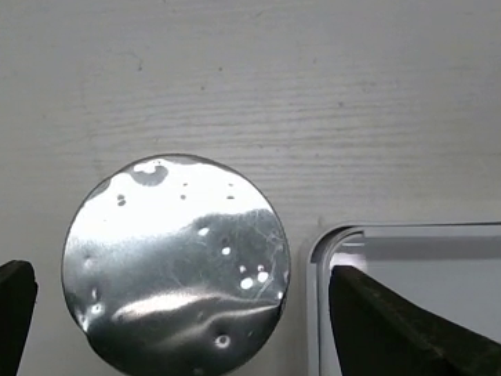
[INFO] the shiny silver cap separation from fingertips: 1.7 cm.
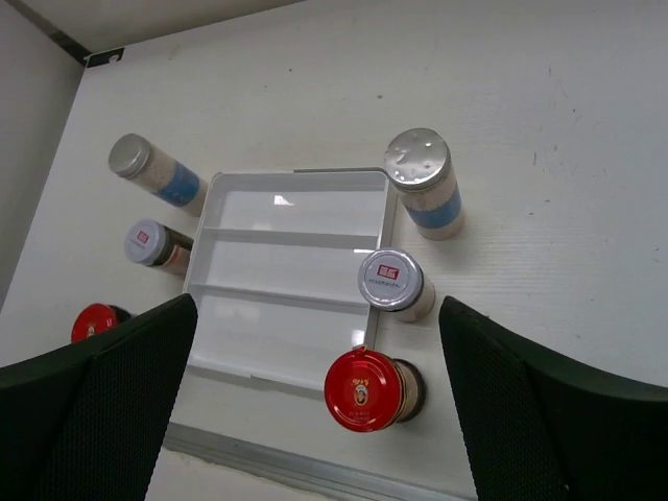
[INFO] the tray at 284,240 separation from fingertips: 41.7 cm.
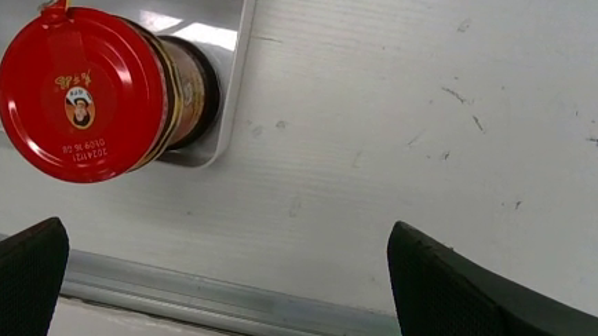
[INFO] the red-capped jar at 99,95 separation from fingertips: 7.9 cm.
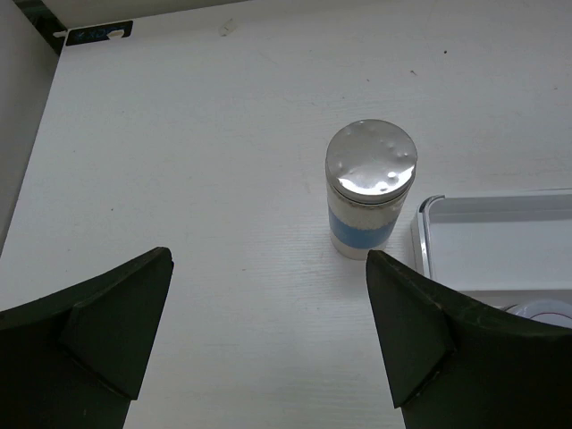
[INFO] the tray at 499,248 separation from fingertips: 27.4 cm.
